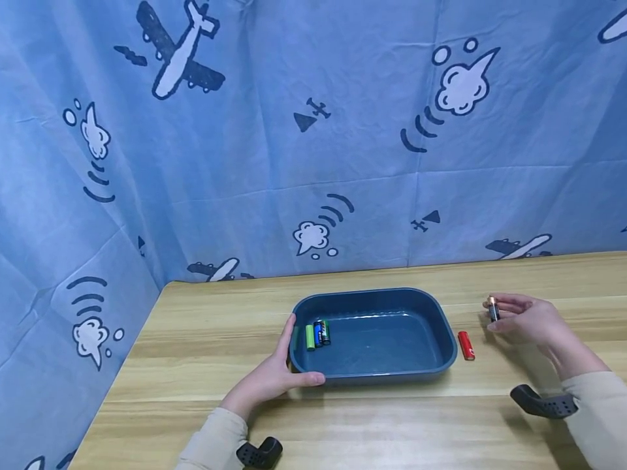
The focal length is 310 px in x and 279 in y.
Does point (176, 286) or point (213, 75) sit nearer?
point (213, 75)

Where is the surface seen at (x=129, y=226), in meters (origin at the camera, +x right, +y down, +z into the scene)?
(-0.351, -0.017, 0.586)

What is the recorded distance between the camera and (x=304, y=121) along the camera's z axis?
49.2 centimetres

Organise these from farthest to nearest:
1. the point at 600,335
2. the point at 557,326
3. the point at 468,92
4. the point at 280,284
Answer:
1. the point at 280,284
2. the point at 600,335
3. the point at 468,92
4. the point at 557,326

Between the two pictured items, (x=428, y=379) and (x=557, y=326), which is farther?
(x=428, y=379)

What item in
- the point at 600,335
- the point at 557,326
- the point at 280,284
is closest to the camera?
the point at 557,326

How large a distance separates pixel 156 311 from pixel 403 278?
1.708ft

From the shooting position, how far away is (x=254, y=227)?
0.615 m

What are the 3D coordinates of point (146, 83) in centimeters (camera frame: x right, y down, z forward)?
(-25.0, -25.1, 46.1)

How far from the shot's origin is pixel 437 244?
2.077ft

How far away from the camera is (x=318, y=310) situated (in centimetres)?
58.1

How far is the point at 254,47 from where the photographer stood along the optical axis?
0.427 metres

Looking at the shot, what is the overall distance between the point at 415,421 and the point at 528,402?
14.5 cm

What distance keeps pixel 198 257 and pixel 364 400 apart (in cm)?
43.7

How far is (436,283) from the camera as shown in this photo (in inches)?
24.73

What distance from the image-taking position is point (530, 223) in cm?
59.8

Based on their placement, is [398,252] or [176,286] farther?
[176,286]

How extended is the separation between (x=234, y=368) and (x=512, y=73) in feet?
2.164

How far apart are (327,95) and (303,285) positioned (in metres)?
0.408

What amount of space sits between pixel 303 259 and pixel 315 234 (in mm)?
74

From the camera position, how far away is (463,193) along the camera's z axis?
22.23 inches

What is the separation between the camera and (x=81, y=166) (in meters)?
0.472

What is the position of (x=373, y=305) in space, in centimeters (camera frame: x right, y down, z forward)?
(11.0, 14.2, 57.2)
